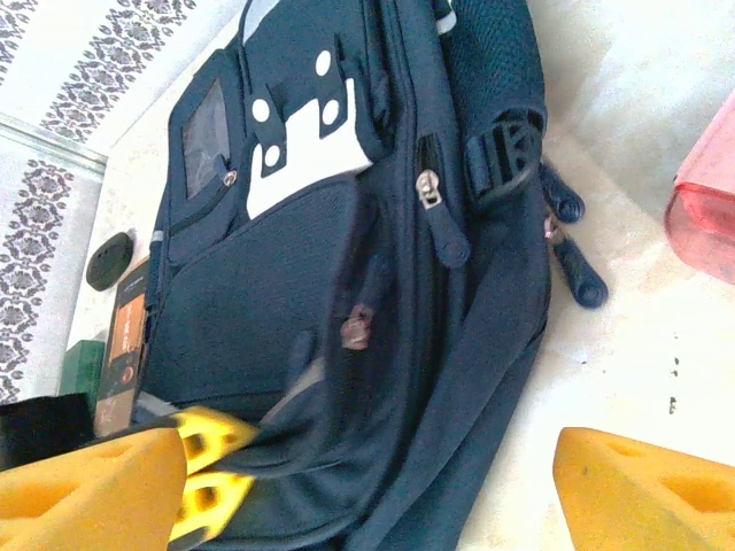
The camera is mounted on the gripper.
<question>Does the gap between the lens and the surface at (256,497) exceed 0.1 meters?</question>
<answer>Yes.</answer>
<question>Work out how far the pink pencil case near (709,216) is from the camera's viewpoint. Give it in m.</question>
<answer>Around 0.13 meters.</answer>
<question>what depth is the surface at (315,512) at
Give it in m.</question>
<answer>Around 0.19 meters.</answer>
